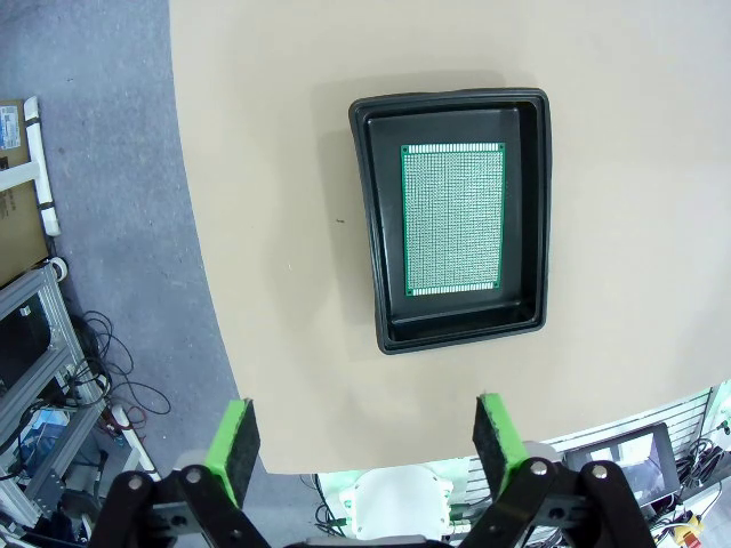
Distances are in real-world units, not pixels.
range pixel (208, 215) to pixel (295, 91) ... 11.4 cm
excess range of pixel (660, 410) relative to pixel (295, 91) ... 35.2 cm
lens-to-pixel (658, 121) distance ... 28.1 cm
